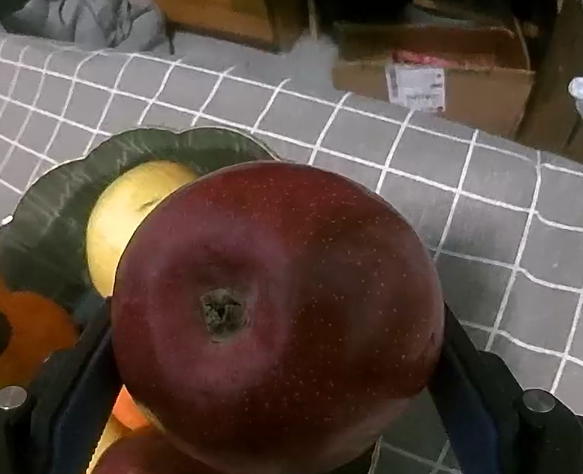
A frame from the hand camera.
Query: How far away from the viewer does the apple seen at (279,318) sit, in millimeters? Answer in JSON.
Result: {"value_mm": 78}
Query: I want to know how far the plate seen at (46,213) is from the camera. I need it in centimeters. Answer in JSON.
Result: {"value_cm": 24.9}
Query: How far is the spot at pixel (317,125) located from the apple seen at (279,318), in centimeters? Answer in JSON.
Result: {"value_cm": 19.9}
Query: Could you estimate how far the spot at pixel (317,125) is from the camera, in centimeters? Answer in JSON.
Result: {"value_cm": 26.0}
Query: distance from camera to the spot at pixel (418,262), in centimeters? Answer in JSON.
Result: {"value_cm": 9.1}
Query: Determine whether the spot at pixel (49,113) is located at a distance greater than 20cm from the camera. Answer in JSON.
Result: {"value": true}
